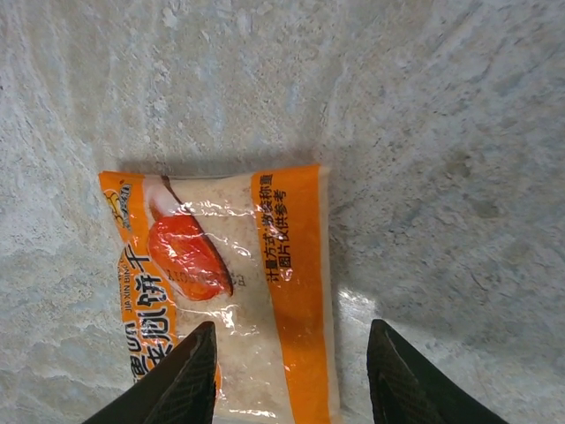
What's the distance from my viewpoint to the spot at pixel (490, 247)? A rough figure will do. 90 mm
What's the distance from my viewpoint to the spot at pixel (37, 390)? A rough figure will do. 178 mm
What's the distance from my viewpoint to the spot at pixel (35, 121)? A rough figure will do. 128 mm
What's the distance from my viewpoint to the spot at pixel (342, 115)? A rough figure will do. 92 mm
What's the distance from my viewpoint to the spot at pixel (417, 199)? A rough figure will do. 92 mm
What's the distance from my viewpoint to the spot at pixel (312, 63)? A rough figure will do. 91 mm
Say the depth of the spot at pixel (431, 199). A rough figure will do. 91 mm
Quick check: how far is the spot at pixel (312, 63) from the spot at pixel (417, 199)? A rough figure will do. 46 mm
